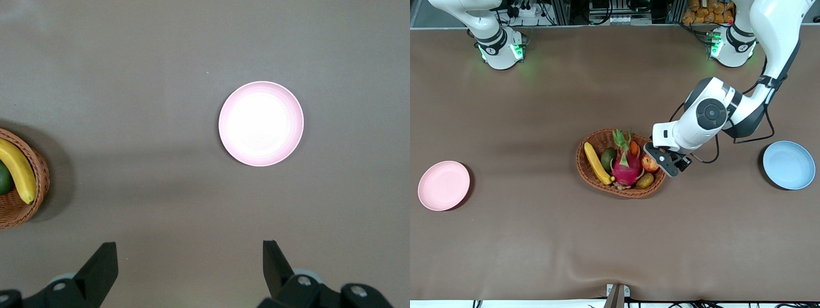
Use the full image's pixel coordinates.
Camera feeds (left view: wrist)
How broad is the pink plate seen at x=261, y=124? Tell me briefly. Around 7.9 inches, I'd say.
